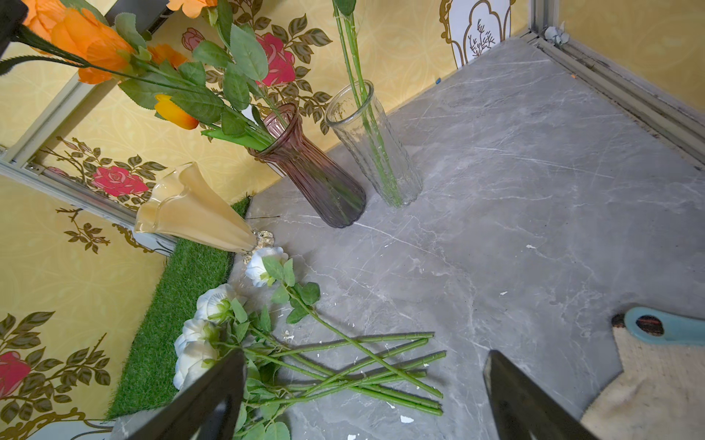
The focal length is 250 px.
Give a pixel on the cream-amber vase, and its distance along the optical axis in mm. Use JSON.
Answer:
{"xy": [190, 213], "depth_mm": 439}

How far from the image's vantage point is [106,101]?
562 mm

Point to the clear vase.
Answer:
(374, 152)

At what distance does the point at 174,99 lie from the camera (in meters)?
0.284

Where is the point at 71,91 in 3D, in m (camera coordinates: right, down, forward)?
(-0.608, -0.255, 0.520)

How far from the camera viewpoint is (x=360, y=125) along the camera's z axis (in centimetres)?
32.4

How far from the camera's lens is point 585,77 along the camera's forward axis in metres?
0.404

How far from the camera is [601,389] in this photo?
23.2 centimetres

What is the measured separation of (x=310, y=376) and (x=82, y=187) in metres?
0.842

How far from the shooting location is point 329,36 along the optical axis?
0.521 metres

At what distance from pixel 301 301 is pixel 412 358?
0.214 metres

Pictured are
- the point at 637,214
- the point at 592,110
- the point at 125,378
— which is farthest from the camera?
the point at 125,378

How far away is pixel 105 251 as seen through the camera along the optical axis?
0.713 metres

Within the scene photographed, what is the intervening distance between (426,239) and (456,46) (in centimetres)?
44.4

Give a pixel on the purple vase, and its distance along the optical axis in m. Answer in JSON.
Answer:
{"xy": [316, 182], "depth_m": 0.417}

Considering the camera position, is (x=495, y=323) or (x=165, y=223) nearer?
(x=495, y=323)

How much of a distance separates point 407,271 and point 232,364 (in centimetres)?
32.1

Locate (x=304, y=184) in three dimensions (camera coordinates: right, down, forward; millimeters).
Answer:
(-94, -57, 419)

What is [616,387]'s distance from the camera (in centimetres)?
22.5

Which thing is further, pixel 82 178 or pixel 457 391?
pixel 82 178
